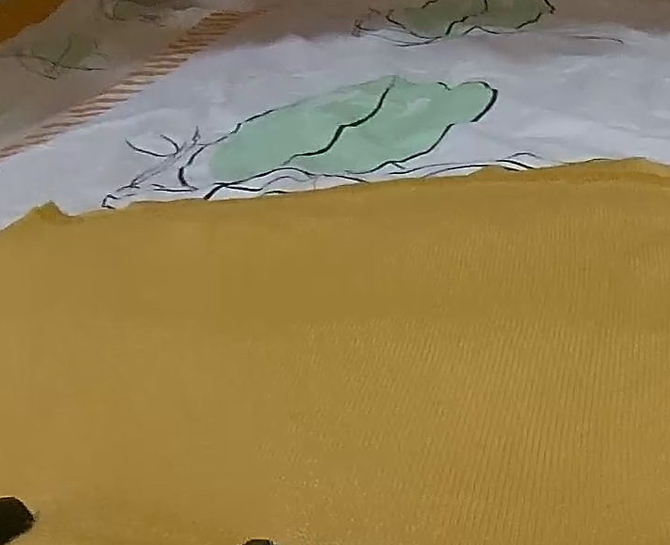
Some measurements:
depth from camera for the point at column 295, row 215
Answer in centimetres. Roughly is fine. ~32 cm.
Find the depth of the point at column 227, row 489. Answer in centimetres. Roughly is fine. ~16 cm.
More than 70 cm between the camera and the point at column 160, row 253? No.
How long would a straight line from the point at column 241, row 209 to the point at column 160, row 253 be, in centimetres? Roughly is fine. ~5 cm.
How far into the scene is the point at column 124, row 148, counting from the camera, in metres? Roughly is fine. ~0.62 m.
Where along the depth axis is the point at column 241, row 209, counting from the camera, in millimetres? ~350 mm.
